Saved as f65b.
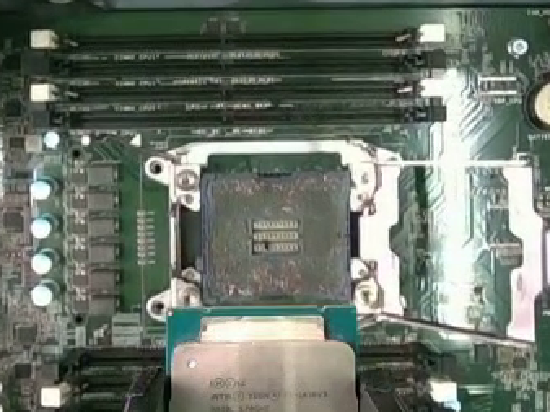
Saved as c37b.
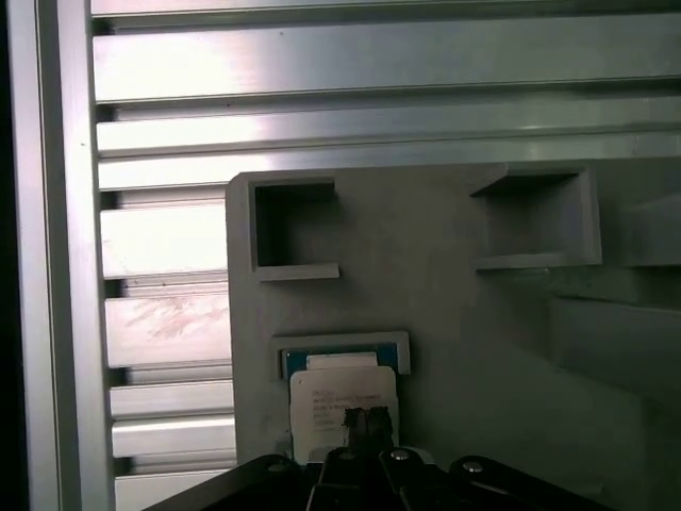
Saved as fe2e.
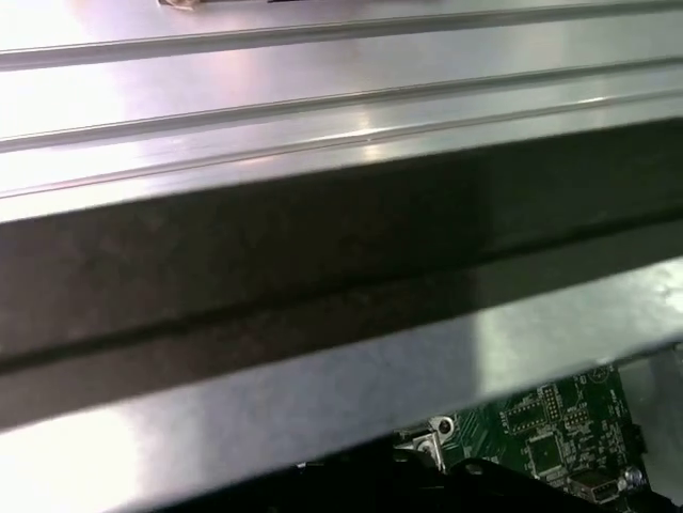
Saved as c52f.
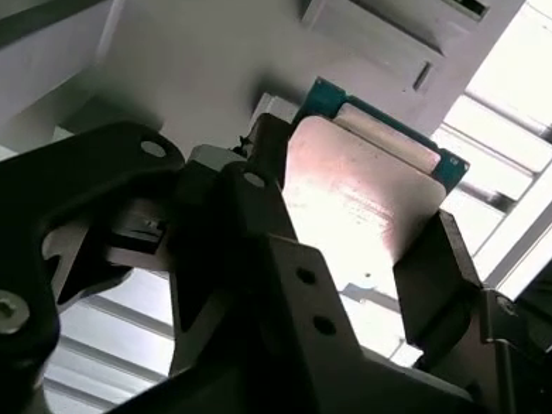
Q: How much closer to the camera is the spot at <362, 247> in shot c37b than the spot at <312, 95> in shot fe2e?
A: 0.033 m
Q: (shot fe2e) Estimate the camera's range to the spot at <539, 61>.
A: 0.250 m
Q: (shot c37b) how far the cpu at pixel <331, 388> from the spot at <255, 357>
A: 0.037 m
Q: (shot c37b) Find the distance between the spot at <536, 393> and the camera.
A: 0.186 m
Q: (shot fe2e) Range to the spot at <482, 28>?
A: 0.244 m
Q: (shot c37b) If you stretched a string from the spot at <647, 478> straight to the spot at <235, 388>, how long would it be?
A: 0.188 m
